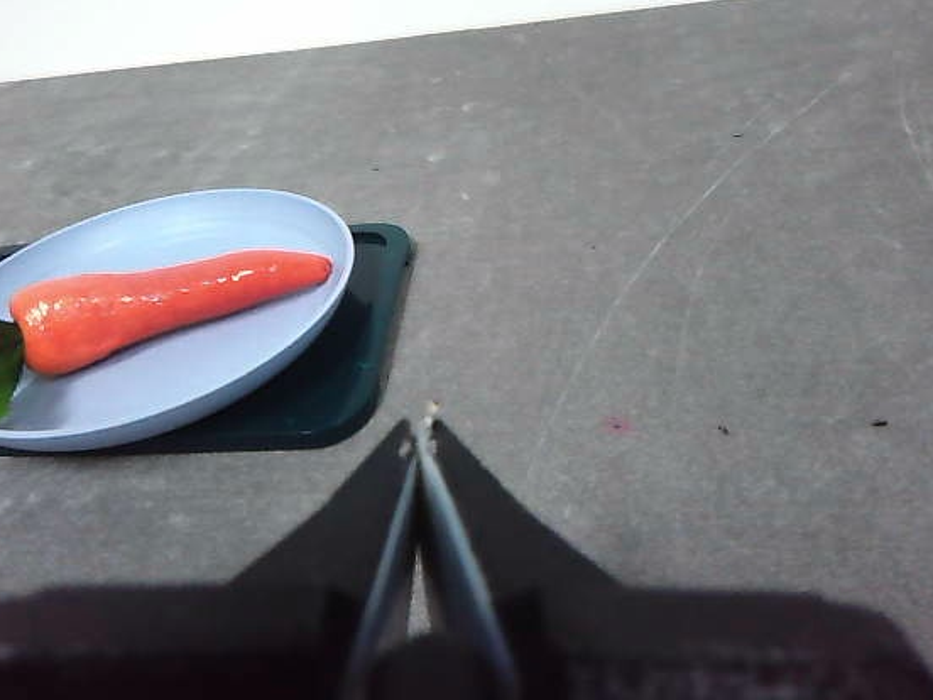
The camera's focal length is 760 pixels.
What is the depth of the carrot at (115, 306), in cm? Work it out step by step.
Real size: about 11.6 cm
Endpoints: (23, 337), (284, 250)
Apparent size = sqrt((284 - 23)^2 + (337 - 250)^2) = 275 px
Distance from the camera = focal length * real size / apparent size = 760 * 11.6 / 275 = 32.1 cm
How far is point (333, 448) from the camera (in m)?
0.30
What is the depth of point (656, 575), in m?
0.23
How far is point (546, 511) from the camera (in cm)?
25.9
